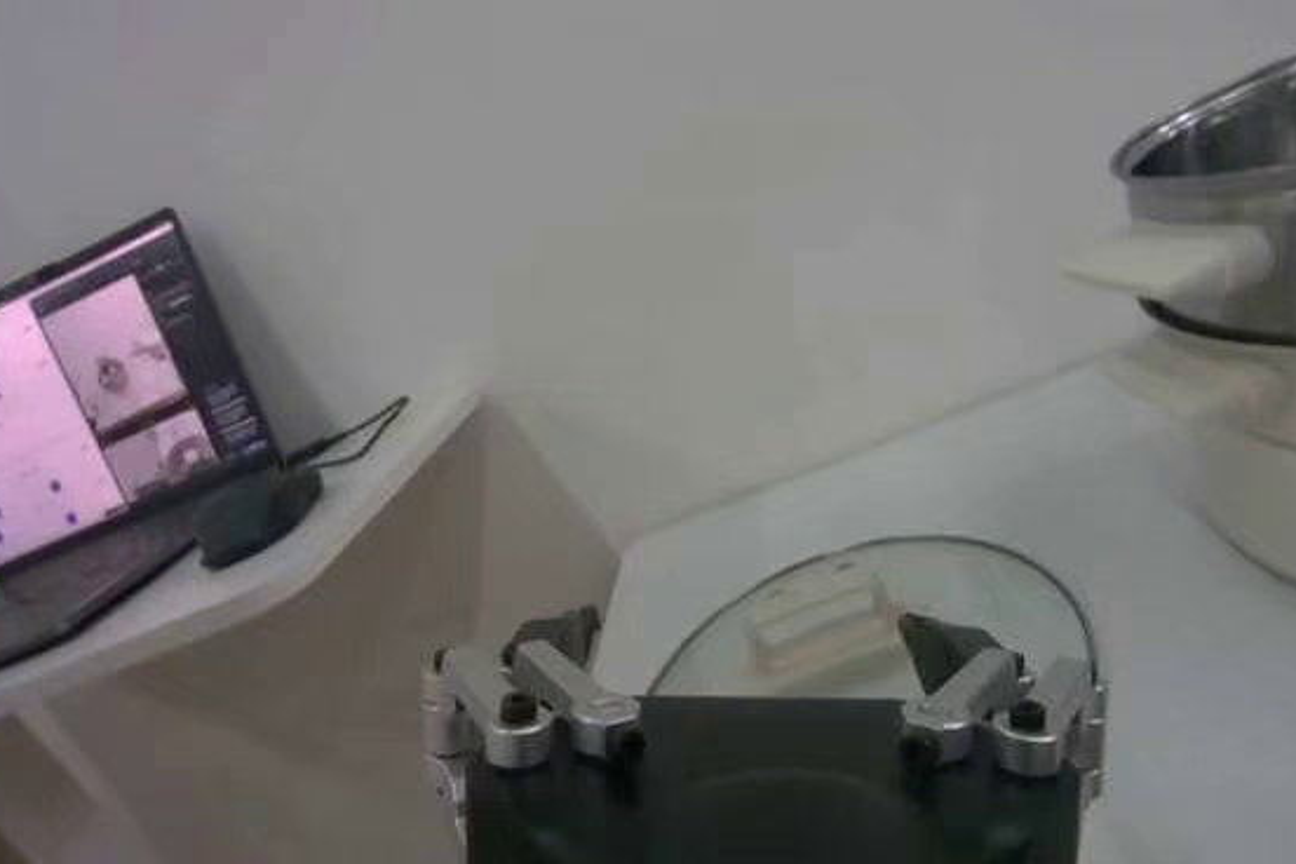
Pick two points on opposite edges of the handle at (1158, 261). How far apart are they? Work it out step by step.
True span ≈ 8.3 cm
Edge pixels: (1074, 261), (1273, 261)
Span in pixels = 1273 - 1074 = 199 px
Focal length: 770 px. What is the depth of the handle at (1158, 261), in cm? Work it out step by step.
Distance from the camera = focal length × true span / span in pixels = 770 × 8.3 / 199 = 32.1 cm
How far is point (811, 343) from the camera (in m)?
0.708
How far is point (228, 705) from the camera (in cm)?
86.0
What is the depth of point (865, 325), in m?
0.701
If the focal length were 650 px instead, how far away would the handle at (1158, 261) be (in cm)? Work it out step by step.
Distance from the camera = focal length × true span / span in pixels = 650 × 8.3 / 199 = 27.1 cm
